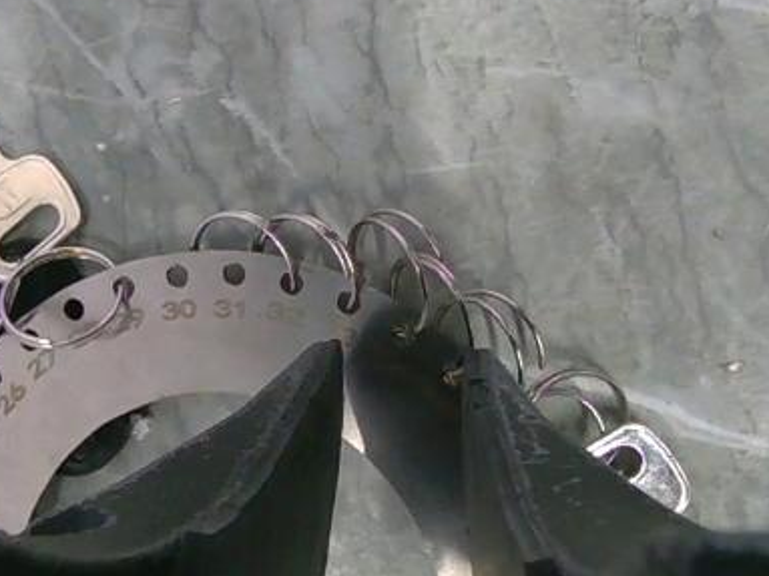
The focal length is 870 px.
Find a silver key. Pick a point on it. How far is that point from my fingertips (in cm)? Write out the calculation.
Where the fingertips would meet: pixel (400, 364), depth ≈ 14.9 cm
Silver key: pixel (635, 446), depth ≈ 15.7 cm
Forward = object depth − fingertip depth = 15.7 − 14.9 = 0.8 cm
Right of the fingertips ≈ 4.2 cm
Down from the fingertips ≈ 1.6 cm
Straight-line distance = √(forward² + right² + down²) = √(0.8² + 4.2² + 1.6²) = 4.6 cm
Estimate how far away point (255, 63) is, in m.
0.167
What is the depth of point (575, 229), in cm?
15.8
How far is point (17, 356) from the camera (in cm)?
17.2
